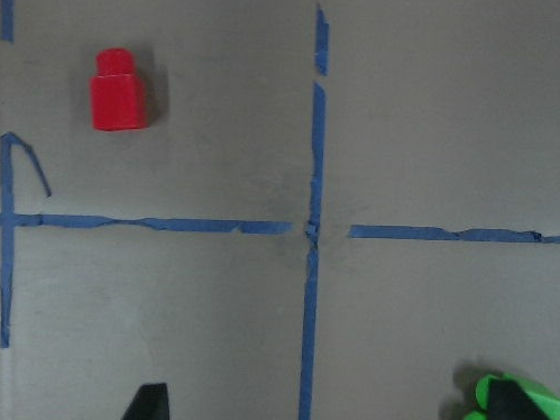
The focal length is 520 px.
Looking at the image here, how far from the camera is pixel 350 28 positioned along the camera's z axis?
39.6cm

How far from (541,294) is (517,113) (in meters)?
0.146

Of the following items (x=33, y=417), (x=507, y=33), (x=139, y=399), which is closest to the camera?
(x=139, y=399)

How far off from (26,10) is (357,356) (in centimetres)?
37.0

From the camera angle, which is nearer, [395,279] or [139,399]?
[139,399]

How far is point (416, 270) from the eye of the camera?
1.360 feet

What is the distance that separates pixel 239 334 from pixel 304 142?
0.162 m

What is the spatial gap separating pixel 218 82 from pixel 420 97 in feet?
0.512

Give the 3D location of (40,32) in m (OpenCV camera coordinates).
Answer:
(-0.180, -0.134, 0.394)

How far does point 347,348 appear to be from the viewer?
0.422 meters

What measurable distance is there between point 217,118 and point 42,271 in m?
0.183

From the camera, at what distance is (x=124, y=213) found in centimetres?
41.0

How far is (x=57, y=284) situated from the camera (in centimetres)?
41.5

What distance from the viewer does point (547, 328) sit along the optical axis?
421 millimetres

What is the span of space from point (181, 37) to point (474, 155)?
0.244 metres

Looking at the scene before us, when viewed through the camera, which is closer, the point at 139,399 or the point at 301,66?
the point at 139,399

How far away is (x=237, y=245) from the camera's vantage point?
0.413 metres

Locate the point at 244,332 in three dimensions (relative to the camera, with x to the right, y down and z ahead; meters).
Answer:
(-0.029, 0.099, 0.420)

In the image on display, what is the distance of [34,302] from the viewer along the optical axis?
16.40 inches

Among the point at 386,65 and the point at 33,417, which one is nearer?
the point at 386,65

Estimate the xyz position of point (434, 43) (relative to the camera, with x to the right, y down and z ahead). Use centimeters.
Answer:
(11.9, -12.8, 39.8)

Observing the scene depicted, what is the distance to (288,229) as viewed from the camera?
412mm

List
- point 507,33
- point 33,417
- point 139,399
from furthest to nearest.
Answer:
point 33,417 → point 507,33 → point 139,399
